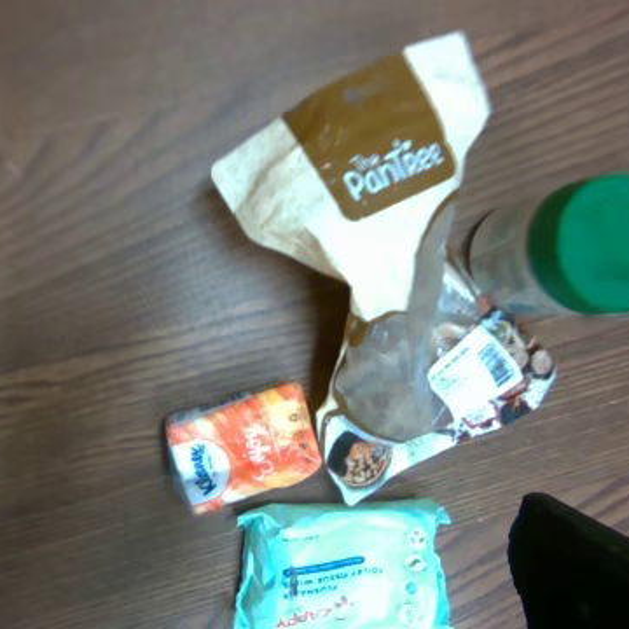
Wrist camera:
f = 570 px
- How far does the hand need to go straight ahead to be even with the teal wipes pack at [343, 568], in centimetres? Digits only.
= 14.6
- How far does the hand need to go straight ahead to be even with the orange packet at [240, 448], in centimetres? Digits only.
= 16.9
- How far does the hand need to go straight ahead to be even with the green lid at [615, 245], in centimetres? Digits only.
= 17.9
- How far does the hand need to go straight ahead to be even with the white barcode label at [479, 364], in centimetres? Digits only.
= 20.0
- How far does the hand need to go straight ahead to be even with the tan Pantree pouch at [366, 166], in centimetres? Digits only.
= 19.4
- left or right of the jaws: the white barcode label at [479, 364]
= right
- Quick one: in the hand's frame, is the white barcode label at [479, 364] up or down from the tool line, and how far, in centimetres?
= down by 9.0
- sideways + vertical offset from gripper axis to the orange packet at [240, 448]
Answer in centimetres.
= right by 0.2, down by 12.3
